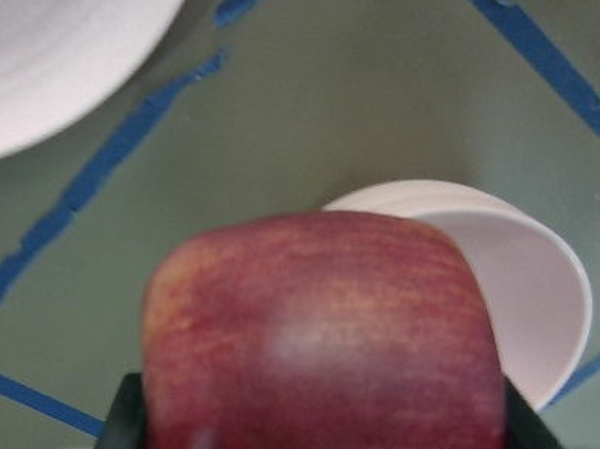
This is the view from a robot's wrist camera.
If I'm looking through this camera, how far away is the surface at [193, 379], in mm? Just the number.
128

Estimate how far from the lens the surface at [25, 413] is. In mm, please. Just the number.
300

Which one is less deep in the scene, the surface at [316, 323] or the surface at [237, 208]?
surface at [316, 323]

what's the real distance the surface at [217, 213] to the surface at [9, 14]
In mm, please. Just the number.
98

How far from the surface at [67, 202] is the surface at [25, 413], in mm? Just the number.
107

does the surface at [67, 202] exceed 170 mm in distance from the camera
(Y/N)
Y

